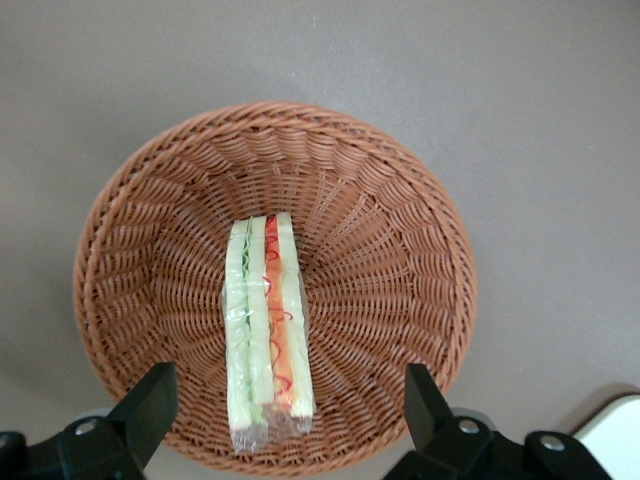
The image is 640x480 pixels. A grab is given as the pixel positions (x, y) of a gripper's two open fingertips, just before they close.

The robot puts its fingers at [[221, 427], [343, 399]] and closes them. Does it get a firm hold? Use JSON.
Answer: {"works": true}

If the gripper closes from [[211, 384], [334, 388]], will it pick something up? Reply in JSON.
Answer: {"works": true}

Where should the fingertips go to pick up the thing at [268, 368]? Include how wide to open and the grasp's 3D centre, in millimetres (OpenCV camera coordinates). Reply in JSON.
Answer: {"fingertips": [[205, 380], [336, 364]], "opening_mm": 81, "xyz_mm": [-31, 77, 235]}

